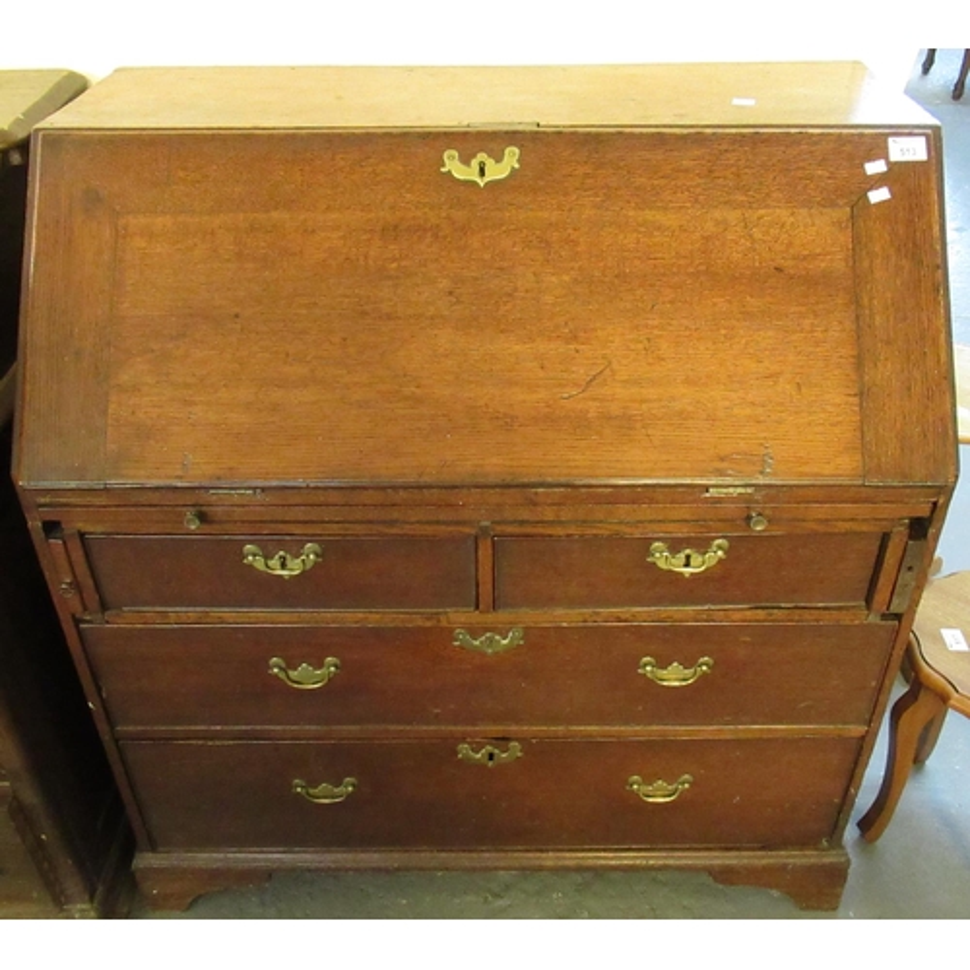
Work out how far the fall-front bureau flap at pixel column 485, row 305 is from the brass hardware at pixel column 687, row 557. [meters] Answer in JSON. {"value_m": 0.33}
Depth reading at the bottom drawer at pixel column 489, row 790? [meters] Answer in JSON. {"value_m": 1.60}
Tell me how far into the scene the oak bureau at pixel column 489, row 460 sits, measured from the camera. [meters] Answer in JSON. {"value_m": 1.35}
